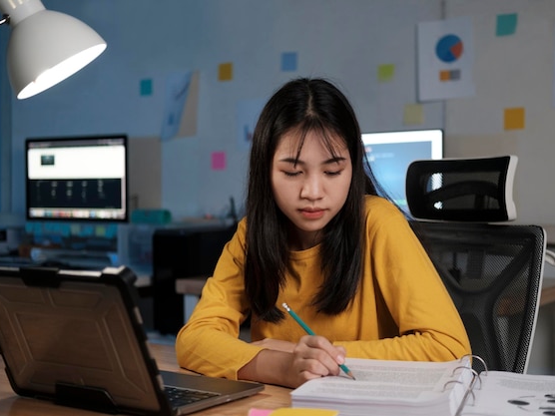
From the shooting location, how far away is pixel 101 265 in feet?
10.9

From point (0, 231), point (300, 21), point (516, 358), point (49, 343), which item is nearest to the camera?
point (49, 343)

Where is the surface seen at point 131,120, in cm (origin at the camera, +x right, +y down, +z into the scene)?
(-66, -40, 365)

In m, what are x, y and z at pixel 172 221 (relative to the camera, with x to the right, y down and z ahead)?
(-0.45, 0.06, 3.43)

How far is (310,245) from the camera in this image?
1427 mm

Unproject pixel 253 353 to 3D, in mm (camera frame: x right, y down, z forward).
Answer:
(-36, 213, 1176)

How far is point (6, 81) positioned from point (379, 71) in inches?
84.1

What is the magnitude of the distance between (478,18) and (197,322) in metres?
1.83

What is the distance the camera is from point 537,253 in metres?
1.47

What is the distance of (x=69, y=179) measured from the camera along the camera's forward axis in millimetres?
3569

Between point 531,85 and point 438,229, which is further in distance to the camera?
point 531,85

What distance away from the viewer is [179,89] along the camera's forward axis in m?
3.48

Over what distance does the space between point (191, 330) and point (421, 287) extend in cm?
38

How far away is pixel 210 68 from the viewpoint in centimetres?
340

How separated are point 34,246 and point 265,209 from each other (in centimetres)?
259

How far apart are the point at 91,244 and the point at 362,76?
1.46m

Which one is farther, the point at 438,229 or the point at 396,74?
the point at 396,74

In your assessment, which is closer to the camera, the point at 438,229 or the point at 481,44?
the point at 438,229

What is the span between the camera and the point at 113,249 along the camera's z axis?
3.54 metres

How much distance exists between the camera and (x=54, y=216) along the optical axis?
144 inches

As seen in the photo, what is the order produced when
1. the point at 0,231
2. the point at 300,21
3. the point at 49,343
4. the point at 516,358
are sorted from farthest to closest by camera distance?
the point at 0,231, the point at 300,21, the point at 516,358, the point at 49,343

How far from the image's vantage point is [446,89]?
281 cm

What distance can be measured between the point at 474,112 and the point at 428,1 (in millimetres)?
432
